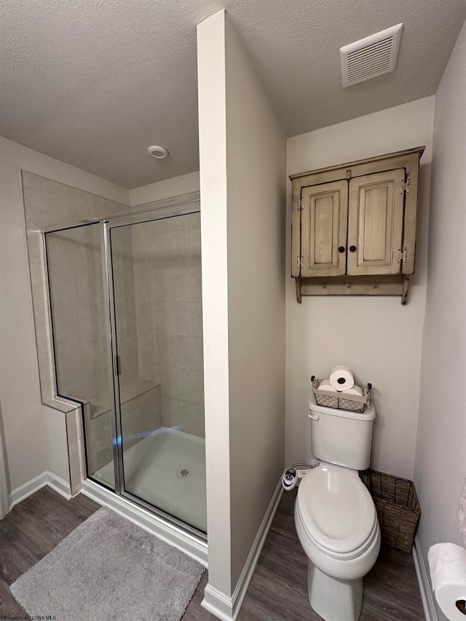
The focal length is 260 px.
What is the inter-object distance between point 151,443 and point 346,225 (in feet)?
7.71

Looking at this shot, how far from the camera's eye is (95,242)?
2.07m

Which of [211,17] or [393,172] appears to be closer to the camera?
[211,17]

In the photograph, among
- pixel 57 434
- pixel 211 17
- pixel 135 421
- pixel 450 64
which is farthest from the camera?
pixel 135 421

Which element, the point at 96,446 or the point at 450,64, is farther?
the point at 96,446

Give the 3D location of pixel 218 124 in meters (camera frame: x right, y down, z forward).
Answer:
(-0.05, -0.68, 0.94)

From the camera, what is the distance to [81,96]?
4.35 feet

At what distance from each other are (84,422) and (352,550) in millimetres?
1808

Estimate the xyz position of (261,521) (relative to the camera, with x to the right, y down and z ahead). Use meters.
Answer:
(0.17, 1.22, 1.49)

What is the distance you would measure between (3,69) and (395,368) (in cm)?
252

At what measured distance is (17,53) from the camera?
42.7 inches

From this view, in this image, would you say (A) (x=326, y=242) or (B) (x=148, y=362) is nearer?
(A) (x=326, y=242)

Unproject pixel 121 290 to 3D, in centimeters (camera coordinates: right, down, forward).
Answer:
(-99, -17, 229)

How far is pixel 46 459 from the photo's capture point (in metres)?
1.94

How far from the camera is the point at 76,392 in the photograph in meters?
2.01

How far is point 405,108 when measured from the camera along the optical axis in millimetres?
1436

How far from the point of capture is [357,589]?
1140mm

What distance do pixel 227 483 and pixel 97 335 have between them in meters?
1.70

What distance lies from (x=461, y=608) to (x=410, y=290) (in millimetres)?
1309

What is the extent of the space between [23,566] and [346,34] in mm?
2915

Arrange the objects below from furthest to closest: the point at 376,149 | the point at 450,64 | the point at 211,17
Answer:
the point at 376,149 → the point at 450,64 → the point at 211,17

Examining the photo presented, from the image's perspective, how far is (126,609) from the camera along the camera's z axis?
1.17 m

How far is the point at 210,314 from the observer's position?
1.02 metres
